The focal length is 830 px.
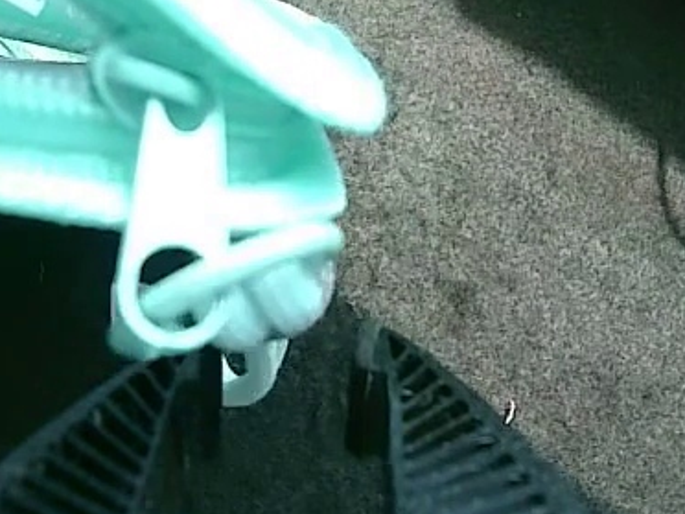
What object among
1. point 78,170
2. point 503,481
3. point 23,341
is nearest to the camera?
point 503,481

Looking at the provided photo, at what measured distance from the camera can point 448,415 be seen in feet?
0.371

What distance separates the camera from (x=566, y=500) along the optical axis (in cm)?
9.7

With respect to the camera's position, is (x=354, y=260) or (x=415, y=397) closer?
(x=415, y=397)

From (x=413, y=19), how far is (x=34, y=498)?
21.8cm

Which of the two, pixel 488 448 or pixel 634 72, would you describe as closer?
pixel 488 448

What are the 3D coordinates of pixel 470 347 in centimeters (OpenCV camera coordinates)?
(3.9, 2.7, 25.7)

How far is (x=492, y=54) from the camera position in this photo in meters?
0.276

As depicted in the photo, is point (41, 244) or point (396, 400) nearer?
point (396, 400)

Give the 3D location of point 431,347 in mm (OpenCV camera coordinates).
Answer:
(27, 27, 255)

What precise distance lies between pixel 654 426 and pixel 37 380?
184mm

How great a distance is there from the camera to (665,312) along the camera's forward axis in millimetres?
269

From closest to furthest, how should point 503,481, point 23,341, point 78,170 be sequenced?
point 503,481
point 78,170
point 23,341

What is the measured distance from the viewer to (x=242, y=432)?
0.240 metres

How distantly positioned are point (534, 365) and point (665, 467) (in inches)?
1.91

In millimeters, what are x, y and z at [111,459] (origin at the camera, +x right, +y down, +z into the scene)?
(-28, 25, 102)

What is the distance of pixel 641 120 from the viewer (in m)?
0.280

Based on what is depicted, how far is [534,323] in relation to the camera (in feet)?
0.858

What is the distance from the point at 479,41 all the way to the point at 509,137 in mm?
34

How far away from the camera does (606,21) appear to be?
0.286 m

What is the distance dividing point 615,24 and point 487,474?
0.225 metres

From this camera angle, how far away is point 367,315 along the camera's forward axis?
0.829 ft

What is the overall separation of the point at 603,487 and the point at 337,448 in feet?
0.262
